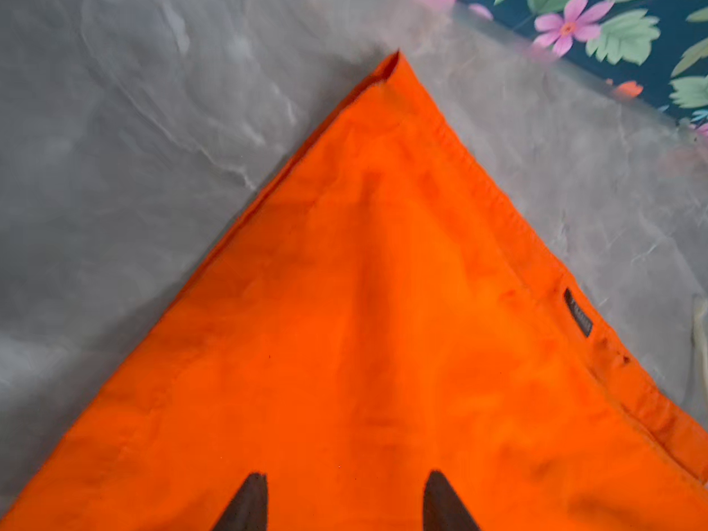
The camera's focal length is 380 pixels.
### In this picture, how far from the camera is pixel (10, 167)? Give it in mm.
About 150 mm.

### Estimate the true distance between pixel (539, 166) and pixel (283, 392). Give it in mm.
About 254 mm.

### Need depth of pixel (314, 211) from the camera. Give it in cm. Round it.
About 20 cm.

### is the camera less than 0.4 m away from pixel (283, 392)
Yes.

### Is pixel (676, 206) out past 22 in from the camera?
No.

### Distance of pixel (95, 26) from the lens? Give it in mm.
About 172 mm.

